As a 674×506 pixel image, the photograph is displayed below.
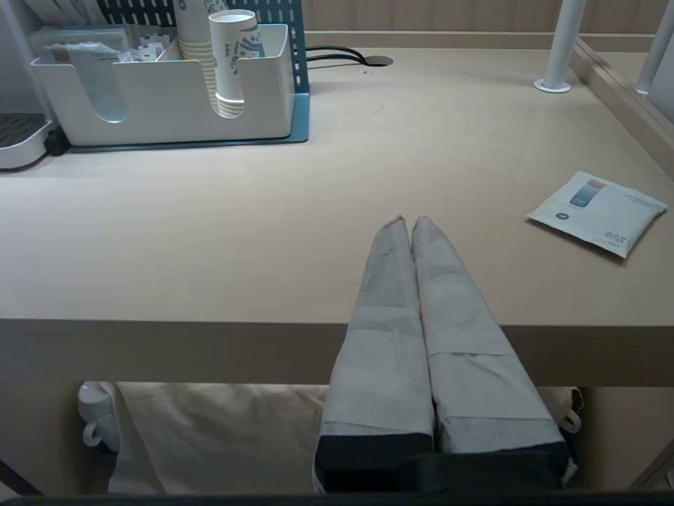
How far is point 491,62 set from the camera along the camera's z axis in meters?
0.791

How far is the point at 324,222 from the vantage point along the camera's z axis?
0.457 metres

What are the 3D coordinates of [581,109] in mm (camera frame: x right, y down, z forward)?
(351, -207, 638)

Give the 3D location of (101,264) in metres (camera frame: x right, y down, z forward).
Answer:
(-0.211, 0.011, 0.427)

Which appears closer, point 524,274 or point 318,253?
point 524,274

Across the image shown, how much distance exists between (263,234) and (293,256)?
1.78 inches

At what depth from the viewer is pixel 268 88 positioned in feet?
1.780

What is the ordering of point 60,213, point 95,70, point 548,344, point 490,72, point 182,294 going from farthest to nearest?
1. point 490,72
2. point 95,70
3. point 60,213
4. point 182,294
5. point 548,344

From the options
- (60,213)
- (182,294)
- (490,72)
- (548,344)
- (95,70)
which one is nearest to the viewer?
(548,344)

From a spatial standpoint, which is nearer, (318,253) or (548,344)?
(548,344)

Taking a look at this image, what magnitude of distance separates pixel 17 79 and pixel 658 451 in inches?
34.92

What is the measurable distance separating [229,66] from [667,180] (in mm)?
511

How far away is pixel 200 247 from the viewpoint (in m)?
0.438

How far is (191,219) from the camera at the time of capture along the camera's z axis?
47.1 centimetres

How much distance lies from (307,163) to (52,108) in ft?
1.037

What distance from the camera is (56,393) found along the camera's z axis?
0.669 metres

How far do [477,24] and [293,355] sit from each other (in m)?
0.744

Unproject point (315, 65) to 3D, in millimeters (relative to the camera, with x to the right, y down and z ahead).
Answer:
(-37, -323, 799)

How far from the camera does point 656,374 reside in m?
0.381

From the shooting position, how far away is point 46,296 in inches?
15.81

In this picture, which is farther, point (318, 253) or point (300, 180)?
point (300, 180)

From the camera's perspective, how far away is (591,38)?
2.675ft
